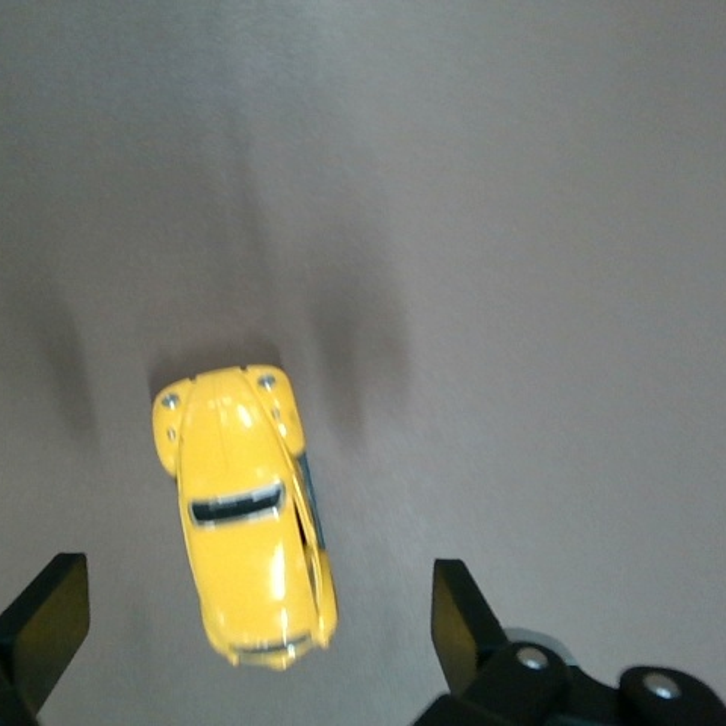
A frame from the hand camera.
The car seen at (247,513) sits 0.9 inches from the gripper's fingertips.
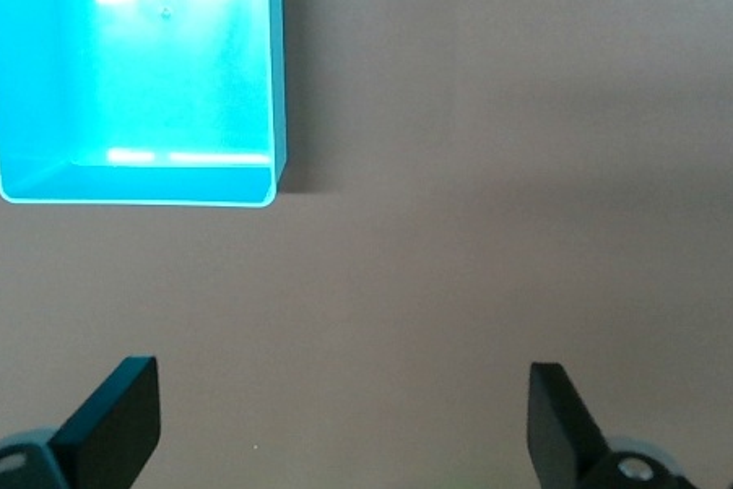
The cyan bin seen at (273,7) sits 16.9 inches from the gripper's fingertips.
